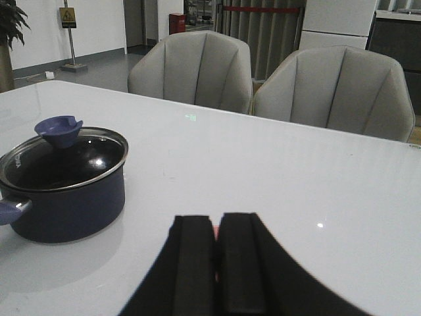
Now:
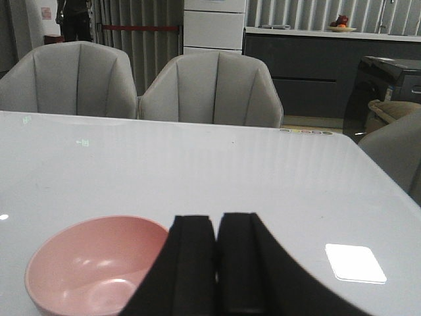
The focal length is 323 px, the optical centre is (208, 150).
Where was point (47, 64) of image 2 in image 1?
[175, 52]
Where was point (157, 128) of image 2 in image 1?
[270, 126]
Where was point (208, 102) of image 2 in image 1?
[326, 100]
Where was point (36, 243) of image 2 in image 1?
[163, 229]
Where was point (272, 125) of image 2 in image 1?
[398, 136]
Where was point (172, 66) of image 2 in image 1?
[291, 60]
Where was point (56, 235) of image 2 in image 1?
hidden
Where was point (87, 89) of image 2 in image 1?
[206, 77]
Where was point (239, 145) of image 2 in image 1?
[358, 158]
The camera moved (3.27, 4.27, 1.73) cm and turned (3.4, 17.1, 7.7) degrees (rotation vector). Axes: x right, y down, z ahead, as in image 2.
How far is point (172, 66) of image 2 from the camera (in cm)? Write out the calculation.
Match in image 1: (291, 60)
Lens distortion: small
Without the rotation = (291, 60) rotated by (-3.4, -17.1, -7.7) degrees = (182, 79)
Parallax in y = 79 − 66 = 13 px
Pixels from centre = 79 − 150 = -71 px
Depth = (focal length × move down − pixels from centre × move ahead) / parallax = (323 × 4.27 − (-71) × 1.73) / 13 = (1379.21 − (-122.83)) / 13 = 1502.04 / 13 = 115.5 cm
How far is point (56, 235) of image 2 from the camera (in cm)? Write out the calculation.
Match in image 1: hidden, so can't triangulate
Depth by eye ≈ 33.7 cm
